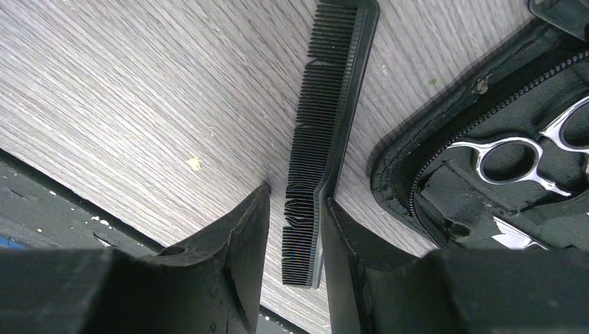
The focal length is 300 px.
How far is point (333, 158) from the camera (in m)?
0.135
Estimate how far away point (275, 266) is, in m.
0.192
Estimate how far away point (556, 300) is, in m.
0.031
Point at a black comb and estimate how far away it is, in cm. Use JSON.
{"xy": [346, 17], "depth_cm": 10.1}
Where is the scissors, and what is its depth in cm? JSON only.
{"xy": [553, 131], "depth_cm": 11.4}
